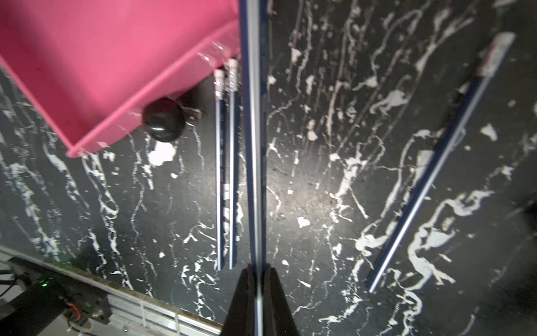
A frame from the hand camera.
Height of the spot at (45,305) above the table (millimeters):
38
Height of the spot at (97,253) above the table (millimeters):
0
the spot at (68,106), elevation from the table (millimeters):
24
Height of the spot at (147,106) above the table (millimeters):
34
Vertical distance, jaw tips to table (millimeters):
80
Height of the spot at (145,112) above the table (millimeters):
36
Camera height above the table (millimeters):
148
